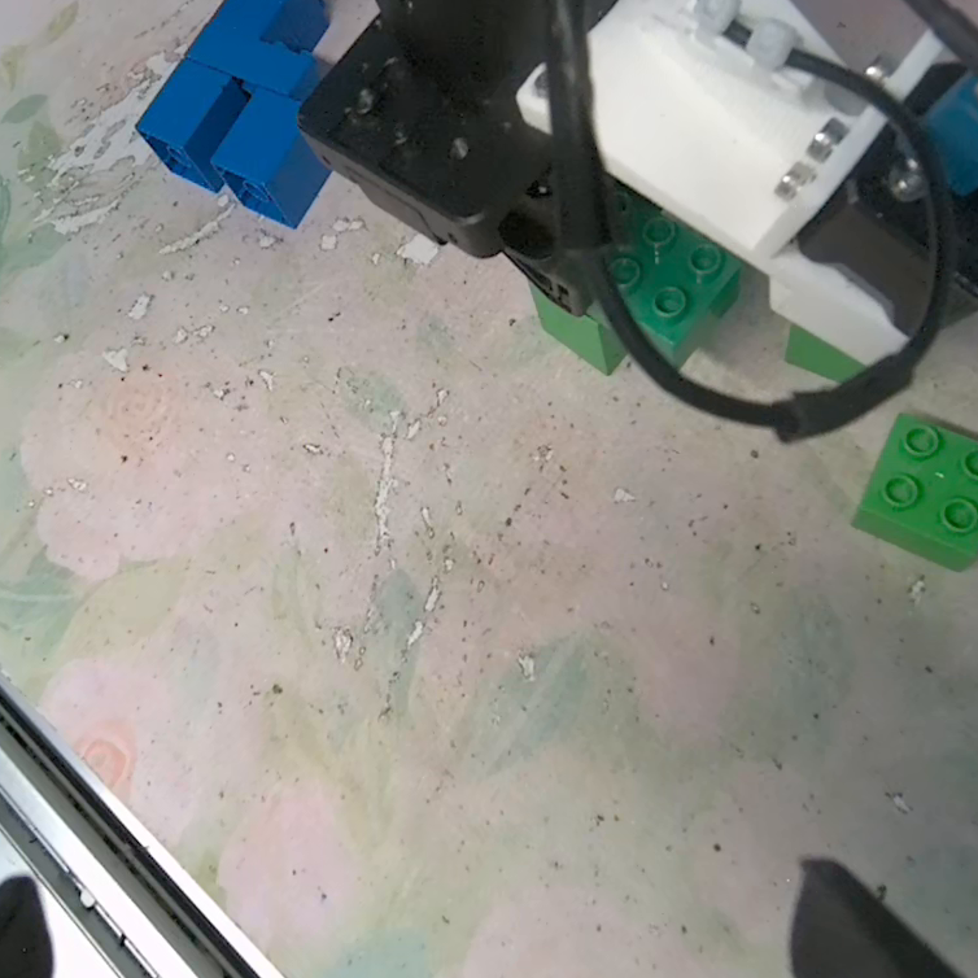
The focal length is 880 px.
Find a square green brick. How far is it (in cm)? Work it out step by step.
Location: (943, 477)
Edge pixels: (910, 550), (959, 434)
Span in pixels = sqrt((959 - 910)^2 + (550 - 434)^2) = 126 px
Physical span ≈ 3.5 cm
Distance = focal length * physical span / span in pixels = 880 * 3.5 / 126 = 24.4 cm
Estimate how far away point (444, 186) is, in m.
0.190
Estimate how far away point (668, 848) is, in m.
0.258
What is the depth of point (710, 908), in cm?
25.0
